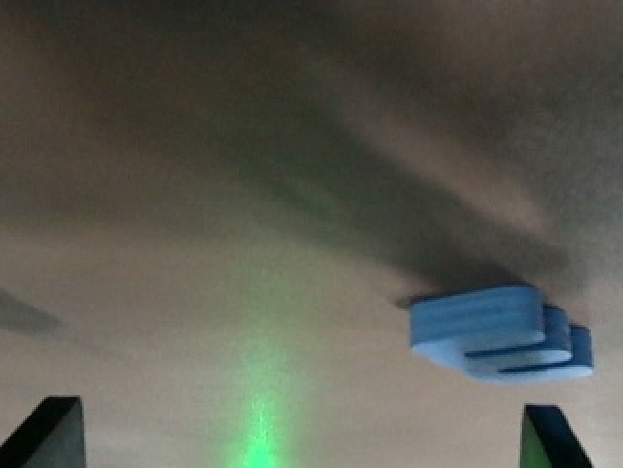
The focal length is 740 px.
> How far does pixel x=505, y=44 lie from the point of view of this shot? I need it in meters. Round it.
around 0.06 meters
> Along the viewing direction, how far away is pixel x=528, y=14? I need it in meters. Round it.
around 0.06 meters
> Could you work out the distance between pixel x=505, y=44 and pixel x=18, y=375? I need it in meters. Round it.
around 0.17 meters
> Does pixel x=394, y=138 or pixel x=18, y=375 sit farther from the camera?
pixel x=18, y=375
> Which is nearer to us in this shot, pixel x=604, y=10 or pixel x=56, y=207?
pixel x=604, y=10
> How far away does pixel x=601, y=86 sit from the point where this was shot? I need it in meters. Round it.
around 0.07 meters
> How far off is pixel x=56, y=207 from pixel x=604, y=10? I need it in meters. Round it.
around 0.07 meters
